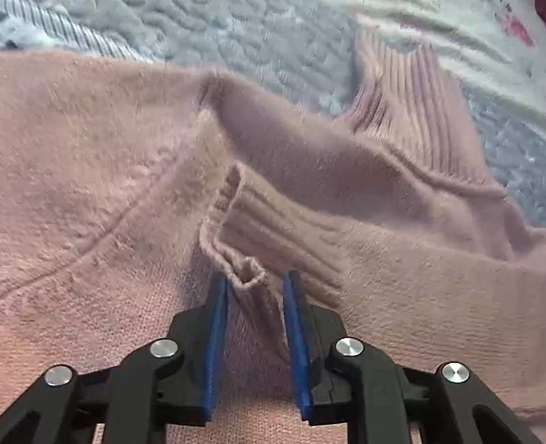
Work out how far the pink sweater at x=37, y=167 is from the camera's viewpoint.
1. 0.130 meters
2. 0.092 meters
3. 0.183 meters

1

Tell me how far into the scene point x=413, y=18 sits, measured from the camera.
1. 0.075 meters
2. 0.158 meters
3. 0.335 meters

3

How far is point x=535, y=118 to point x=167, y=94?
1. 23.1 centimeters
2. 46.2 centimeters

2

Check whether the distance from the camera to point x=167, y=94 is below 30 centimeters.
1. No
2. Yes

2

